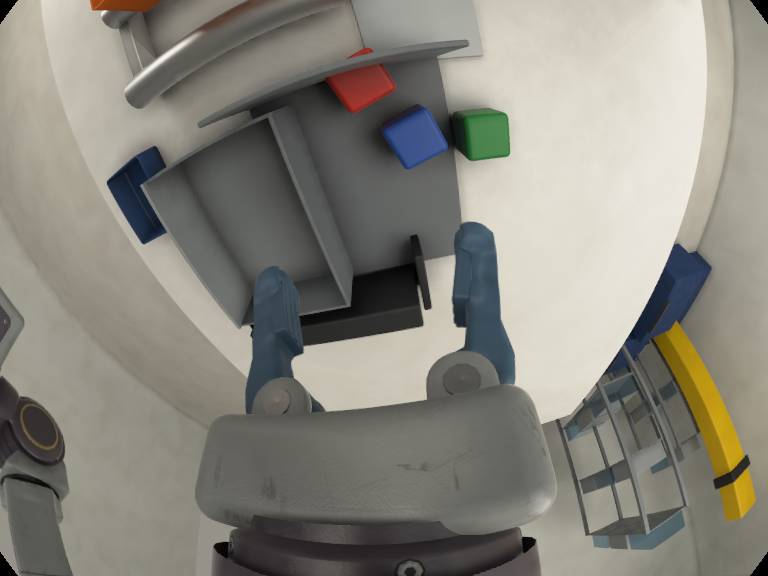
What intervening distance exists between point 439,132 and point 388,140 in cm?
5.1

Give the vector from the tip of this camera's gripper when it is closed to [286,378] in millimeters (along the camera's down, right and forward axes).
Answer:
(38, -23, -47)

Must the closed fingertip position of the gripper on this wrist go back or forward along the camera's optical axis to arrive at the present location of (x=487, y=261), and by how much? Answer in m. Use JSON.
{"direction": "back", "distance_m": 0.028}

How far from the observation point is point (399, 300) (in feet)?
1.225

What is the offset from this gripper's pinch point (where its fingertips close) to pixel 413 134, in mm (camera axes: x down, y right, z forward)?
(-137, 34, 120)

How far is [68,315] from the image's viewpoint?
1.559m

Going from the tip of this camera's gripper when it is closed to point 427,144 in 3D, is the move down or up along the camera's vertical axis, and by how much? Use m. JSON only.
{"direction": "up", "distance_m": 0.130}

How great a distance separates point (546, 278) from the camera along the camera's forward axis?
1.494 feet

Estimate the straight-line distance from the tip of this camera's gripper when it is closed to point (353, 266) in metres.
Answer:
0.295

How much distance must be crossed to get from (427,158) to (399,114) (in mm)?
59

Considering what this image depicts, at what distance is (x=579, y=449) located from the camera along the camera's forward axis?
6.959 feet

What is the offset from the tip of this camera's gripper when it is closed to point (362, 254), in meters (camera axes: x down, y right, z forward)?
(-0.037, -0.025, 0.278)

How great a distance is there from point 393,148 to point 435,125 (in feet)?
0.157

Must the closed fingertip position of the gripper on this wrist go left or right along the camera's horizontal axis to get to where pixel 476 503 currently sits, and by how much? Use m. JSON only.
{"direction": "right", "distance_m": 0.020}

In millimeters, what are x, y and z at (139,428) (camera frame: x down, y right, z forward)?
(1677, -2919, 2142)

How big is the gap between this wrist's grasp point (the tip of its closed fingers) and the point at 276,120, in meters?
0.181

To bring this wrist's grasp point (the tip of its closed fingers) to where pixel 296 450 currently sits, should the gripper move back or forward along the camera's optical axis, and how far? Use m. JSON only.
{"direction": "back", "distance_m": 0.078}

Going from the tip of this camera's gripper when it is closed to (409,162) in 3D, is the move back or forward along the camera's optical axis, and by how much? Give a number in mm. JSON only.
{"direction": "forward", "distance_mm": 140}

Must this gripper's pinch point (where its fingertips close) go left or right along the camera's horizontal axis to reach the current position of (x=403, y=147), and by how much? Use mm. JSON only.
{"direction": "right", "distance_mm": 25}

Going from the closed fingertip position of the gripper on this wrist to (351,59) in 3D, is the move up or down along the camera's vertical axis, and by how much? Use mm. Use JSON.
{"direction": "up", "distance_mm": 148}
